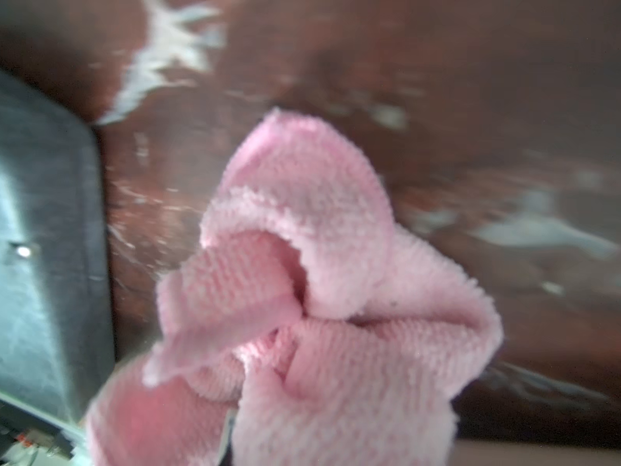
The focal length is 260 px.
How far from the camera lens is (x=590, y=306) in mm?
71

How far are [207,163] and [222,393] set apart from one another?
0.240 feet

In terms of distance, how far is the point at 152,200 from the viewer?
0.084 metres

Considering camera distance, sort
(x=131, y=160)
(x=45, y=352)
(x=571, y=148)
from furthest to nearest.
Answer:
1. (x=45, y=352)
2. (x=131, y=160)
3. (x=571, y=148)

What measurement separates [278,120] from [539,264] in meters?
0.070

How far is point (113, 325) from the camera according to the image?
0.434 ft

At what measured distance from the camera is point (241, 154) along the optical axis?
0.066 metres

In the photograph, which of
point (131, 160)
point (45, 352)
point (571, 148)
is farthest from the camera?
point (45, 352)

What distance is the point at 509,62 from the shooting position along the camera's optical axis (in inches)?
1.95

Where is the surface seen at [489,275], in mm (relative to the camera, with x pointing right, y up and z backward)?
(46, -10, -73)

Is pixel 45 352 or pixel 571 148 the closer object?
pixel 571 148

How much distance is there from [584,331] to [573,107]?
56 mm

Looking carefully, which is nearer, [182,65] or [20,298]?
[182,65]

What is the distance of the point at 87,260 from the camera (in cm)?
9.2

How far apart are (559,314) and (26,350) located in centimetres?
19.1

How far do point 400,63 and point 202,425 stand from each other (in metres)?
0.115

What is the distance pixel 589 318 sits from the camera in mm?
73

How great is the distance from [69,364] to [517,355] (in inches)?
6.78

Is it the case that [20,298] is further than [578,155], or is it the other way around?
[20,298]

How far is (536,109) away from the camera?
2.07 inches

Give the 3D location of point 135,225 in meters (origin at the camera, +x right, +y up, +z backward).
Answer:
(-0.065, 0.003, -0.091)

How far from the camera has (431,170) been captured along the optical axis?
2.43 inches

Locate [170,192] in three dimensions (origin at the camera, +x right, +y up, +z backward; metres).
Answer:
(-0.045, 0.012, -0.080)
